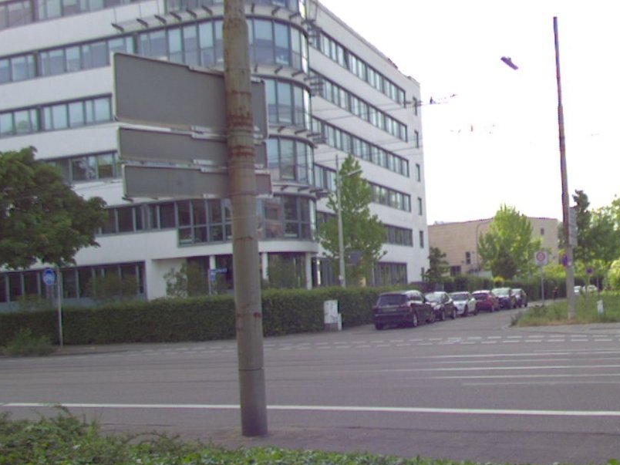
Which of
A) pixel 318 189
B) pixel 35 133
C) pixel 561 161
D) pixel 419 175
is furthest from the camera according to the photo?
pixel 419 175

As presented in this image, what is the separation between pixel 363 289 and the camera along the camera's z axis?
45259 mm

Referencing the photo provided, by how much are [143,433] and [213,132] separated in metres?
4.06

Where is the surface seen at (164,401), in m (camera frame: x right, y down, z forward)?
(-2.66, 3.08, 14.59)

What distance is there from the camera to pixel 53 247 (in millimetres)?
31805

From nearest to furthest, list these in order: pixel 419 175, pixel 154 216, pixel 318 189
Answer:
pixel 154 216, pixel 318 189, pixel 419 175

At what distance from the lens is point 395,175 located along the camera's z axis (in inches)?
2644

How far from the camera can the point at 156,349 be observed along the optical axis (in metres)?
32.0

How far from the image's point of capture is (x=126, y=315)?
1361 inches

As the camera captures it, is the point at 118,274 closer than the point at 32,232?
No

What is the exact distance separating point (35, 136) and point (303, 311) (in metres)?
22.9

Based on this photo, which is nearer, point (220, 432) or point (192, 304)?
point (220, 432)

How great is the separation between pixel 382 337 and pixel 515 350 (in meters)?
10.6

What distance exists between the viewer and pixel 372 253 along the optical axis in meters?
41.7

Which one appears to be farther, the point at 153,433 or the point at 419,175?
the point at 419,175

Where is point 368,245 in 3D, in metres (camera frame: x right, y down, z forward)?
(3.21, 0.71, 41.63)

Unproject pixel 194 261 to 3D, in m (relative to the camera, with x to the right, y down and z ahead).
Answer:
(-6.21, 1.65, 43.66)

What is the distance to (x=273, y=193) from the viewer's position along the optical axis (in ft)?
33.5

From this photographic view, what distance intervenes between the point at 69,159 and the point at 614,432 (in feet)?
138

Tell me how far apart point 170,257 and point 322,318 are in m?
12.5

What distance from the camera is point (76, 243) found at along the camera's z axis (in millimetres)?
32366

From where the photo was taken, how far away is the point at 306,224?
4381cm

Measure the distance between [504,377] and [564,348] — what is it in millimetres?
6497
